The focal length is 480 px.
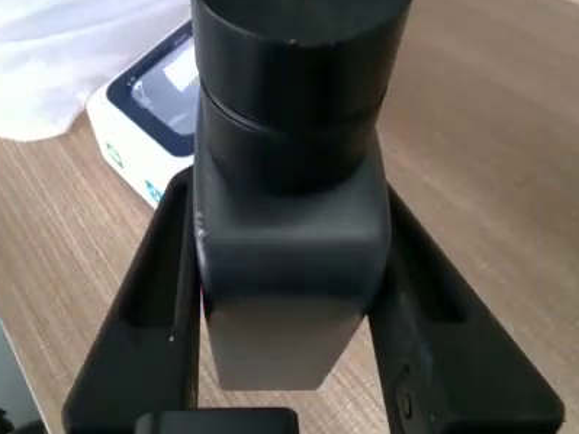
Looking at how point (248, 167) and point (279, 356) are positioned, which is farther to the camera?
point (279, 356)

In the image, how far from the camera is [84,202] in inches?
11.87

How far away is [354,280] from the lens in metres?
0.089

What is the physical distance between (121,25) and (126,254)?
0.164m

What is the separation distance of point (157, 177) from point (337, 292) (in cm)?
18.6

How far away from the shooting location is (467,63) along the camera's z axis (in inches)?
14.09

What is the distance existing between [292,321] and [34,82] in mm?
293

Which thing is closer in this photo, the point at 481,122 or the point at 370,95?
the point at 370,95

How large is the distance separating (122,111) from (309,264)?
0.218 metres

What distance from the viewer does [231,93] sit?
66 millimetres

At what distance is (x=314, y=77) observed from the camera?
0.200 ft

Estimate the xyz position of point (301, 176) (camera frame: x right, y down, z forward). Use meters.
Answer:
(0.002, -0.007, 0.079)

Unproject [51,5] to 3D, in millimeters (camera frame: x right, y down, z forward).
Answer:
(-152, -136, 283)

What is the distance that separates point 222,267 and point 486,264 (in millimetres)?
222

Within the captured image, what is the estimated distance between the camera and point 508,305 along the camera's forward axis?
25.9 centimetres

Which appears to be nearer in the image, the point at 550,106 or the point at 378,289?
the point at 378,289

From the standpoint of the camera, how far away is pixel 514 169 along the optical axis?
0.305 meters

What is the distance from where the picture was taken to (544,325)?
0.828ft

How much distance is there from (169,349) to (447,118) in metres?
0.297

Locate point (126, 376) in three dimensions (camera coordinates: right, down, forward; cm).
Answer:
(-2.5, 2.4, 7.0)

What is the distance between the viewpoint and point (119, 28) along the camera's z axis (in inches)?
12.51

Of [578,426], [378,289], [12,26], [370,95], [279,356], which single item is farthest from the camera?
[12,26]

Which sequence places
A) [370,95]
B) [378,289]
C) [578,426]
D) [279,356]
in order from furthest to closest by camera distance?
[578,426] → [279,356] → [378,289] → [370,95]
